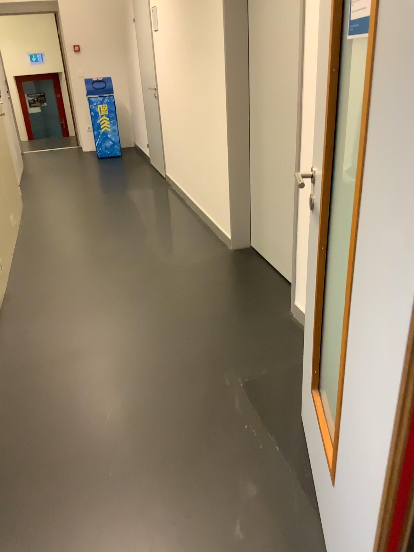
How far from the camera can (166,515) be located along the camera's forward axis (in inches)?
59.4

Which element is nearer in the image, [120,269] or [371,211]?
[371,211]

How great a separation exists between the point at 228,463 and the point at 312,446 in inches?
12.9

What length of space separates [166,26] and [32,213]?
220cm

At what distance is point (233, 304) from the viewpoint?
2738 mm

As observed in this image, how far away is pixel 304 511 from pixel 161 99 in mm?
4458

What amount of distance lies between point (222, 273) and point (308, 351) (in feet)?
5.09

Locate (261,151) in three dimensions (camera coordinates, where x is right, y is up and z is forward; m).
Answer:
(0.36, 0.78, 3.00)

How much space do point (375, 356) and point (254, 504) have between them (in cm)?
98

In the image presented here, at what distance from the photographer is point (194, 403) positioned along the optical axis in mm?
1994

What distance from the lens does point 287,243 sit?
2.91 m

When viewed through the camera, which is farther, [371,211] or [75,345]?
[75,345]

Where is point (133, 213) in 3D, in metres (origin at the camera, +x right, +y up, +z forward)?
(-0.70, 0.54, 4.40)

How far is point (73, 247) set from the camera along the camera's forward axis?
3.65 m

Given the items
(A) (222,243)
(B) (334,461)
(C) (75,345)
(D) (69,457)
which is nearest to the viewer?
(B) (334,461)

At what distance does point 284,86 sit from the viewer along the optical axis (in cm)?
253

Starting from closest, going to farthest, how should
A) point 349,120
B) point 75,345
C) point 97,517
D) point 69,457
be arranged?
point 349,120 → point 97,517 → point 69,457 → point 75,345

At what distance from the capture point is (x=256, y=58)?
285 centimetres

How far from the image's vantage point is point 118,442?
180 cm

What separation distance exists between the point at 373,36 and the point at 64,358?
2046 mm

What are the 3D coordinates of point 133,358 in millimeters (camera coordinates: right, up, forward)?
(-366, -444, 2311)

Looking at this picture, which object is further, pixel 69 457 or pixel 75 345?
pixel 75 345

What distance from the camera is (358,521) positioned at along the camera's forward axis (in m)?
0.93
